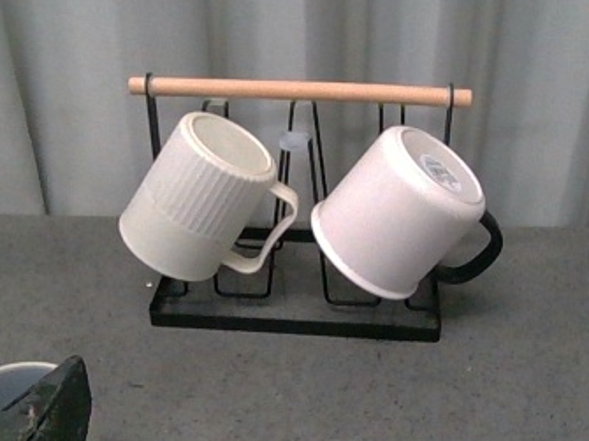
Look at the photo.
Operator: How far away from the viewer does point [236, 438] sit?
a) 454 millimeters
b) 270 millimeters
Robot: a
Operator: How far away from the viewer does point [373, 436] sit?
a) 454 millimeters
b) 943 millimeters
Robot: a
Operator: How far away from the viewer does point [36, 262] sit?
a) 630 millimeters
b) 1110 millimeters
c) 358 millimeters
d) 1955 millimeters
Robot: a
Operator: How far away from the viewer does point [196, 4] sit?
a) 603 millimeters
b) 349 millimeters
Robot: a
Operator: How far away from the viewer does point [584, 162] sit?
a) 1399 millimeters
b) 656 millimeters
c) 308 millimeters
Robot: b
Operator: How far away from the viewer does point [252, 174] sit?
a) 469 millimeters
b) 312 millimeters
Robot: a
